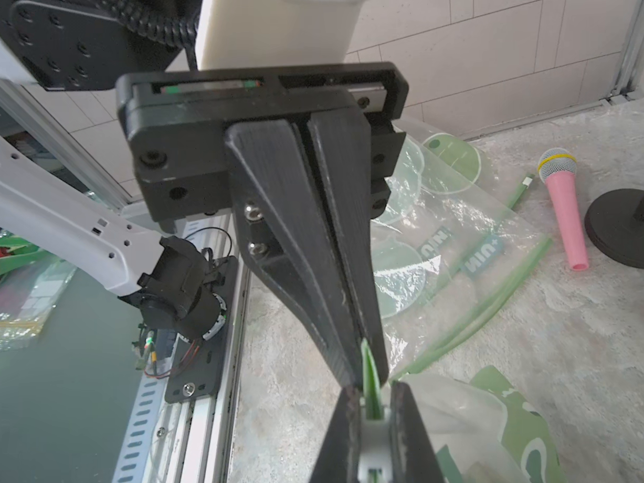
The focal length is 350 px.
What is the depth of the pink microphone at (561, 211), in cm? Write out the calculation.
Actual size ≈ 16.6 cm
Edges: (554, 148), (569, 267)
Size in the image = √((569 - 554)² + (267 - 148)²) = 120 px
Depth = focal length · actual size / size in the image = 350 · 16.6 / 120 = 48.4 cm
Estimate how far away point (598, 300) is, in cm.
43.1
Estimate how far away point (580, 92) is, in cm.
70.9
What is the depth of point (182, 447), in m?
0.43
